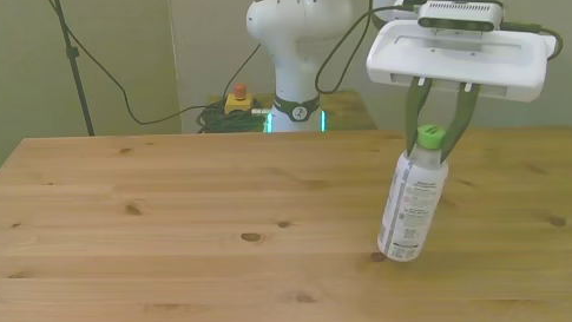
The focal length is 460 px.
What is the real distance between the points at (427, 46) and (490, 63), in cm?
7.5
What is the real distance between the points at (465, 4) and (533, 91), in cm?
12.8
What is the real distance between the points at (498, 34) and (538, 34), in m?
0.040
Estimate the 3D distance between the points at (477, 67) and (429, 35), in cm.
7.4
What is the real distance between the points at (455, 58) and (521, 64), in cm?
6.8
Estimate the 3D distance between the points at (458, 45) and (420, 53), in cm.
4.3
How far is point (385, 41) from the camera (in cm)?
60.0
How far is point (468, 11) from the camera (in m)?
0.545
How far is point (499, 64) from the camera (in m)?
0.528
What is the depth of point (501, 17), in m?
0.551
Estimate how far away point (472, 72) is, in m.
0.537
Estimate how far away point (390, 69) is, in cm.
58.4
